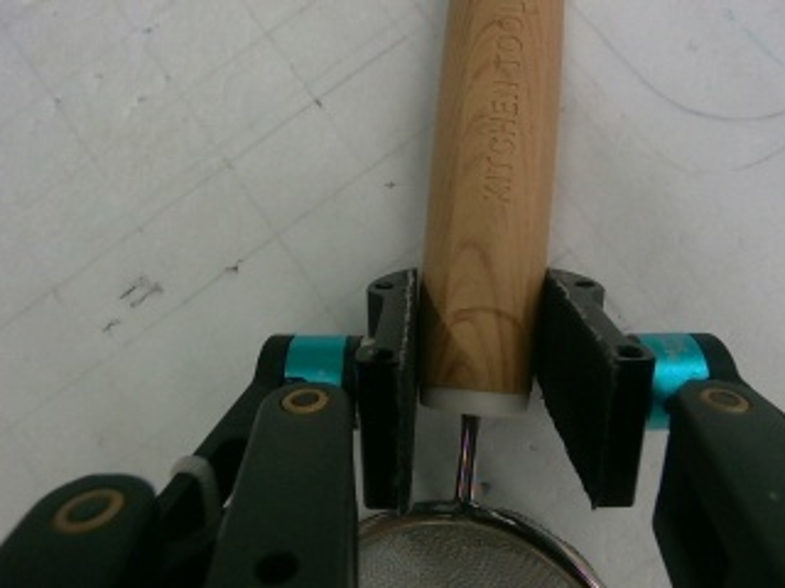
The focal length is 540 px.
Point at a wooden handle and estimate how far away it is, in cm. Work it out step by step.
Pixel: (501, 57)
Opposite edges: (431, 200), (548, 210)
Size in pixels = √((548 - 431)² + (210 - 200)²) = 117 px
Real size ≈ 2.0 cm
Depth = focal length × real size / size in pixels = 540 × 2.0 / 117 = 9.2 cm
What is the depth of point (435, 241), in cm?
8.9
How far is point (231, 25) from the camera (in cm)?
11.7
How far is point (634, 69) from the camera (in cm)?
11.0
